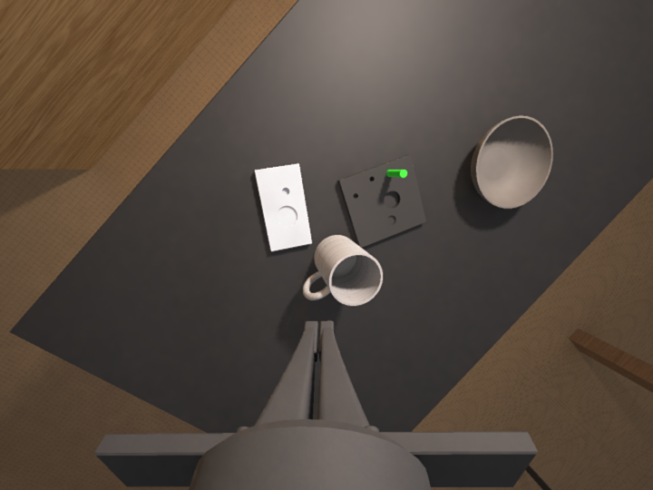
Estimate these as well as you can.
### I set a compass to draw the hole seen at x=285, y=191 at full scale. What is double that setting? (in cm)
1

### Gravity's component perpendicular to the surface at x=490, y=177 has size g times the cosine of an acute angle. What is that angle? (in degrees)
1

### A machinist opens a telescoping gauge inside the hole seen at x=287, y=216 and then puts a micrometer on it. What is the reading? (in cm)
3

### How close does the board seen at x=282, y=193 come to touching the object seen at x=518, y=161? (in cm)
27

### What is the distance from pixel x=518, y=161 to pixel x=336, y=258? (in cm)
38

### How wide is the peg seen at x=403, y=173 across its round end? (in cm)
1

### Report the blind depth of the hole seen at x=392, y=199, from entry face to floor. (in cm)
1

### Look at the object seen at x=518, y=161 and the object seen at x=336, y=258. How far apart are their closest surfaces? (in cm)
21

